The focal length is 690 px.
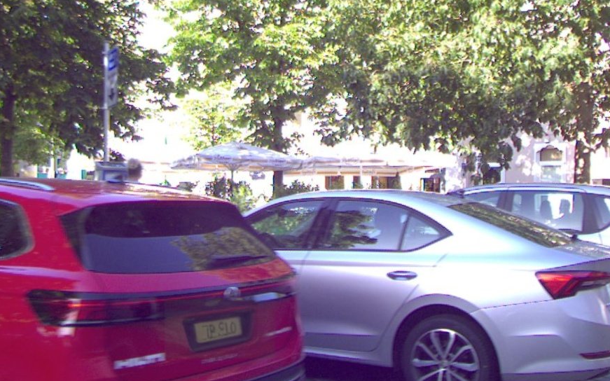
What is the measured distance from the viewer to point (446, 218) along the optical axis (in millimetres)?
4903

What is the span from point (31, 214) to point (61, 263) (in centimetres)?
39

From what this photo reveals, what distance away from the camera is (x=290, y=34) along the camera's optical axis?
18.1 m

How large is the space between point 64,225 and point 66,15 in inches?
416

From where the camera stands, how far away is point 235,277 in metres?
3.32

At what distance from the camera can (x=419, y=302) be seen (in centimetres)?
502

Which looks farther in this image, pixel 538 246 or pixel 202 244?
pixel 538 246

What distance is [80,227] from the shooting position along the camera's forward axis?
10.1 feet

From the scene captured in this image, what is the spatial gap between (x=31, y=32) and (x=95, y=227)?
9979 mm

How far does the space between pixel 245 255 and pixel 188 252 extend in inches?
15.9

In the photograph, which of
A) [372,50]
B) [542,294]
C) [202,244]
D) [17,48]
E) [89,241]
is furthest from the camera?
[17,48]

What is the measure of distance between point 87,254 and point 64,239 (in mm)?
165

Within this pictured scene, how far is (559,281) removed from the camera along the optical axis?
4.44 metres

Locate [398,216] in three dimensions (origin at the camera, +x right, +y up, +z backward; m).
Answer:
(0.66, -0.18, -4.97)

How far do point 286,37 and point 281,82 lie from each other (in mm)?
1316

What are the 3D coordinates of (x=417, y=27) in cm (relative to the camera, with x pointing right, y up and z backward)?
(165, 231, -1028)

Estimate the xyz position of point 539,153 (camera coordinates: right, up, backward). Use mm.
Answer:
(11479, 1782, -34454)

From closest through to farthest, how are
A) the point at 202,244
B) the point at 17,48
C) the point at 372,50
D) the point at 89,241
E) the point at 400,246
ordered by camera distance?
the point at 89,241
the point at 202,244
the point at 400,246
the point at 372,50
the point at 17,48

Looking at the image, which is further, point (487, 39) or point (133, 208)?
point (487, 39)

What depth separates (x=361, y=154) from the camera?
18.3 metres

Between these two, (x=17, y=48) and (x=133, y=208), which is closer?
(x=133, y=208)

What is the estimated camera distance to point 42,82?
14159 mm

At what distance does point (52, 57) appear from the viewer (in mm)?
13772
